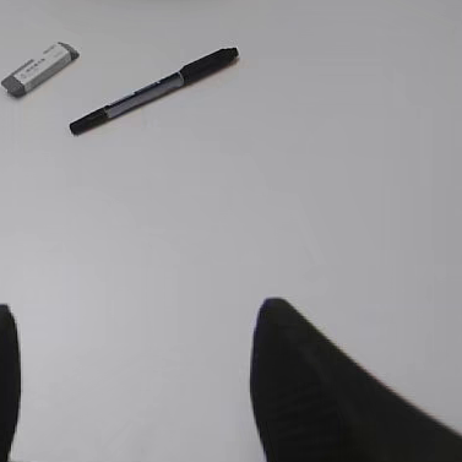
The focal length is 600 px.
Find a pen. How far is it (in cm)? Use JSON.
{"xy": [153, 88], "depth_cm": 43.3}
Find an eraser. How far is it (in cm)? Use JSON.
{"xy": [41, 68], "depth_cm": 44.4}
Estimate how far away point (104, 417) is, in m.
0.325
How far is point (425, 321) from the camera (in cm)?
34.3
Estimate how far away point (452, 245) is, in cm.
36.5
